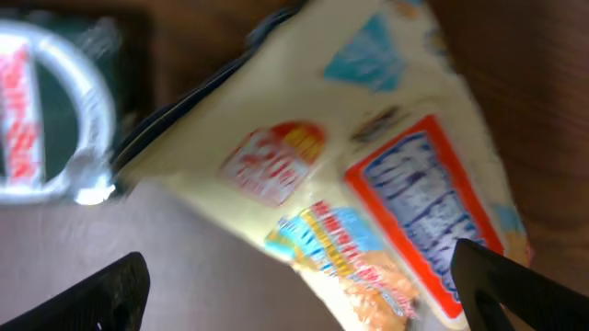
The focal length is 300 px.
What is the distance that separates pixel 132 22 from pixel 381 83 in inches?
3.97

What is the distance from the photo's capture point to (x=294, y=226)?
0.437ft

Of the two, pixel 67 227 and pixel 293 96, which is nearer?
pixel 293 96

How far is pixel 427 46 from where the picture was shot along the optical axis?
108mm

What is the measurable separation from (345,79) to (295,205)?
5.4cm

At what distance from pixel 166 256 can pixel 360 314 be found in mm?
103

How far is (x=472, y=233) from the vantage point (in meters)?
0.130

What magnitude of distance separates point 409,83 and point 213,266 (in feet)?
0.408

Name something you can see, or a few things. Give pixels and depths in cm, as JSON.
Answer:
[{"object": "cream snack packet", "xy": [369, 184], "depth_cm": 11.9}, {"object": "dark green packet", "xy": [46, 101], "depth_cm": 9.8}]

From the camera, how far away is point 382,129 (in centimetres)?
11.3

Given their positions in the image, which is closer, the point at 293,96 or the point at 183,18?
the point at 293,96

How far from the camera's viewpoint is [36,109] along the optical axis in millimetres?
98

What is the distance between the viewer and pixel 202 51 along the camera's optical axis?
0.129 metres

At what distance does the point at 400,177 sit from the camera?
117 millimetres

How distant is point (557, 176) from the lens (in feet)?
0.668

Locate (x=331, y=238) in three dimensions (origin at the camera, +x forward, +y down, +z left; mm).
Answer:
(130, 32, -17)

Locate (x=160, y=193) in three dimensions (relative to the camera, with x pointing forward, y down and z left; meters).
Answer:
(0.137, 0.014, 0.061)
